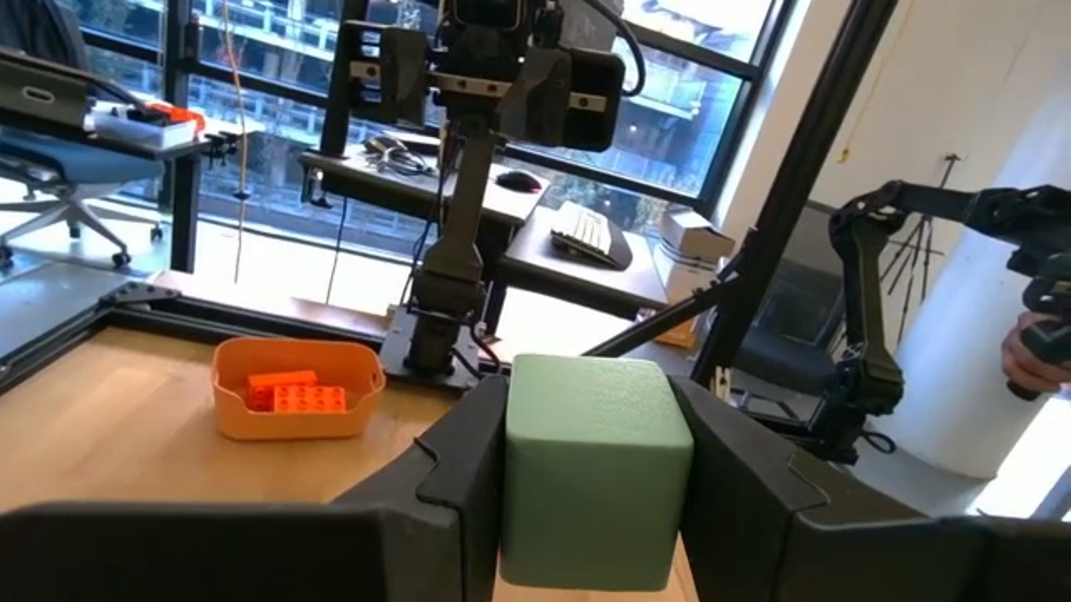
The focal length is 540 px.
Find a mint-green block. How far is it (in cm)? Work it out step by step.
Pixel: (596, 469)
Opposite edges: (506, 469), (687, 477)
Apparent span = √((687 − 506)² + (477 − 469)²) = 181 px
Physical span ≈ 2.8 cm
Depth = focal length × physical span / apparent span = 540 × 2.8 / 181 = 8.4 cm
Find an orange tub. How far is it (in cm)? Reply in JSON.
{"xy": [297, 385], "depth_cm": 54.9}
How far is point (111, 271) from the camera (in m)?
2.401
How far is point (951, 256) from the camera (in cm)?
338.9
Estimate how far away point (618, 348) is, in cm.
68.9
